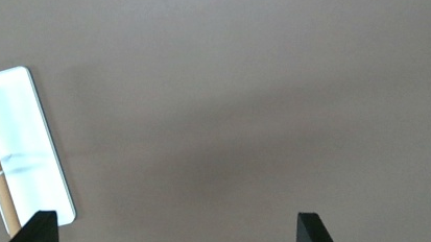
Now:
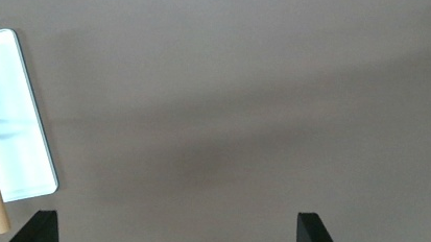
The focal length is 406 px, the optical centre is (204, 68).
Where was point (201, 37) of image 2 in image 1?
[207, 63]
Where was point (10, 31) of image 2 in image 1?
[24, 68]
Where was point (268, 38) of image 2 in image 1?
[272, 61]
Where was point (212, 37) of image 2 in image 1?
[217, 63]
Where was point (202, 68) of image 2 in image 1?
[210, 94]
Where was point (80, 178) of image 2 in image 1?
[97, 207]
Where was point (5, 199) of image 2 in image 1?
hidden
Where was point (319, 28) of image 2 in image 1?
[322, 49]
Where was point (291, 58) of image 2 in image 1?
[296, 80]
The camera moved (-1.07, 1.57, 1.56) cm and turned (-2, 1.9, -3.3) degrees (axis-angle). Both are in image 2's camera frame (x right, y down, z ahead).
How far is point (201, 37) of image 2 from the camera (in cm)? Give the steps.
Match in image 1: (207, 63)
Lens distortion: small
With the camera's turn undone = (207, 63) rotated by (2, -1.9, 3.3) degrees = (194, 49)
Disparity in y = 49 - 37 = 12 px
Pixels from centre = 49 - 68 = -19 px
Depth = (focal length · move down - pixels from centre · move ahead) / disparity = (406 · 1.57 - (-19) · 1.56) / 12 = (637.42 - (-29.64)) / 12 = 667.06 / 12 = 55.6 cm
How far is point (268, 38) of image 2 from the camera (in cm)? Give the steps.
Match in image 1: (272, 61)
Lens distortion: small
With the camera's turn undone = (272, 61) rotated by (2, -1.9, 3.3) degrees = (259, 50)
Disparity in y = 50 - 38 = 12 px
Pixels from centre = 50 - 68 = -18 px
Depth = (focal length · move down - pixels from centre · move ahead) / disparity = (406 · 1.57 - (-18) · 1.56) / 12 = (637.42 - (-28.08)) / 12 = 665.5 / 12 = 55.5 cm
